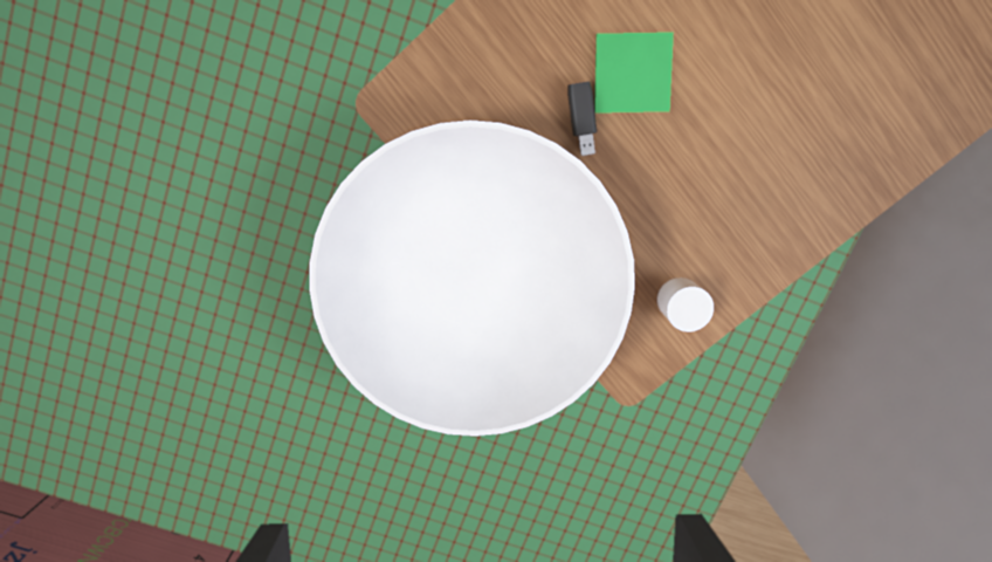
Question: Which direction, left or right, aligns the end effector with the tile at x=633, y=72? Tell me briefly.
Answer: Easy: right.

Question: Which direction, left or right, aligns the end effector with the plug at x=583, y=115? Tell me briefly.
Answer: Easy: right.

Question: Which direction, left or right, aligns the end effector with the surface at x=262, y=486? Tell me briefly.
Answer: Easy: left.

